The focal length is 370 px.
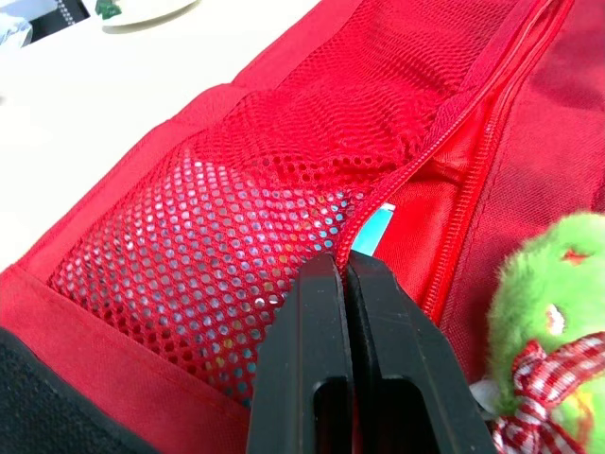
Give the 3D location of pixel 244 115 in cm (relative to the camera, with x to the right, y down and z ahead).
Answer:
(-2.4, -4.5, 14.7)

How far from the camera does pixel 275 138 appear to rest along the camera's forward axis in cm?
13.0

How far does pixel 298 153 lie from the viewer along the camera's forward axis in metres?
0.12

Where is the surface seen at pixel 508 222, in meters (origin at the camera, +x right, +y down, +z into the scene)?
(0.059, -0.002, 0.107)

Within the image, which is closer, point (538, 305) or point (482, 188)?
point (538, 305)

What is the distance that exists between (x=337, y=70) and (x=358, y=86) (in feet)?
0.07

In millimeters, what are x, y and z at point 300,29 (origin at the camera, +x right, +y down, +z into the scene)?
(-2, -103, 190)

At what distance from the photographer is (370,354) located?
0.06 m

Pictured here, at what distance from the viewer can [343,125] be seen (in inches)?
5.01

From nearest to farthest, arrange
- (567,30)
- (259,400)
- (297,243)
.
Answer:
(259,400) → (297,243) → (567,30)

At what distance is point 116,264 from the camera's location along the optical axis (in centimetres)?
10.9

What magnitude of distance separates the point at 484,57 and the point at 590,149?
0.05 metres

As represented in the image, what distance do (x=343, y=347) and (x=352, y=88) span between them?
0.11 metres

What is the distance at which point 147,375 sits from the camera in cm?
9.5

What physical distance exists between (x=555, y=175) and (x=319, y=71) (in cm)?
10.2

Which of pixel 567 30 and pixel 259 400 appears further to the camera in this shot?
pixel 567 30

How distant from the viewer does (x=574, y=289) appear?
80 mm

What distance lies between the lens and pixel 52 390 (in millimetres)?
97

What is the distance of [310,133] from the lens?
0.13 metres

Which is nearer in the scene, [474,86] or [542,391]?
[542,391]

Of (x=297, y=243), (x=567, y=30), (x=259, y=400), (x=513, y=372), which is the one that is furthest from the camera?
(x=567, y=30)

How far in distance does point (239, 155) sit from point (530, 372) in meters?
0.10
